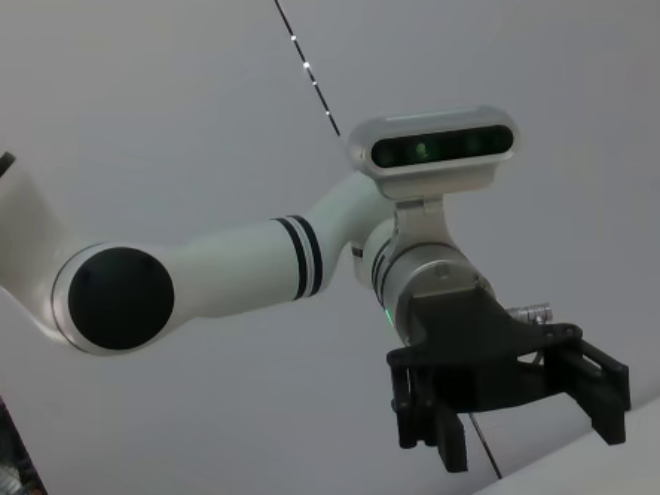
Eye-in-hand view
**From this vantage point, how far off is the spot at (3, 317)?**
roughly 98.0 cm

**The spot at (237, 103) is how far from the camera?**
roughly 97.0 cm

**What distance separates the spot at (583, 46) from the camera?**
roughly 96.1 cm

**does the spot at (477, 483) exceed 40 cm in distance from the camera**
yes

